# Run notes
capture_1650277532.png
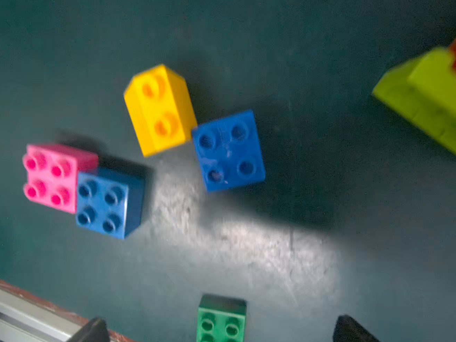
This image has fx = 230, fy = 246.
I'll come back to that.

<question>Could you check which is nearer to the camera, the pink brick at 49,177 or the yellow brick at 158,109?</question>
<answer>yellow brick</answer>
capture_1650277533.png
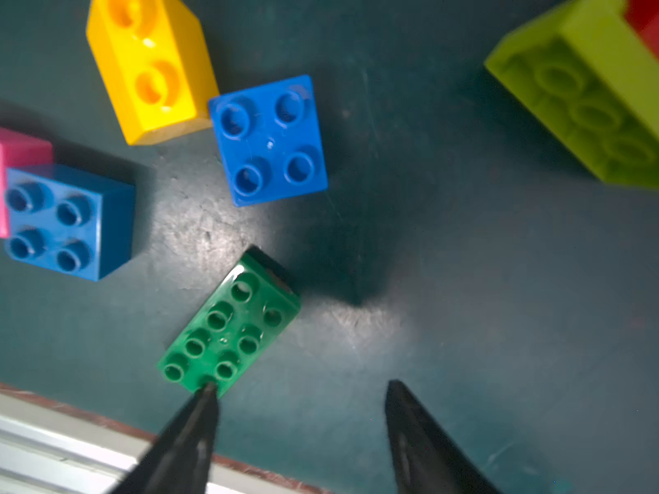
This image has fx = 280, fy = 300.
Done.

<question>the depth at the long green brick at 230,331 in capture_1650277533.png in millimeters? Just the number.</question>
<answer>114</answer>
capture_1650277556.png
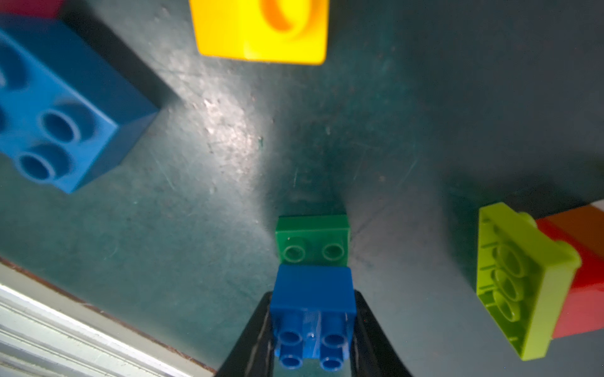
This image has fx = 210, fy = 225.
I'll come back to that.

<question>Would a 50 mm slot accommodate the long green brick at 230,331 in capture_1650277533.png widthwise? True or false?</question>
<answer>true</answer>
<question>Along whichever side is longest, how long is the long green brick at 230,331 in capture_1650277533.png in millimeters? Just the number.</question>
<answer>66</answer>
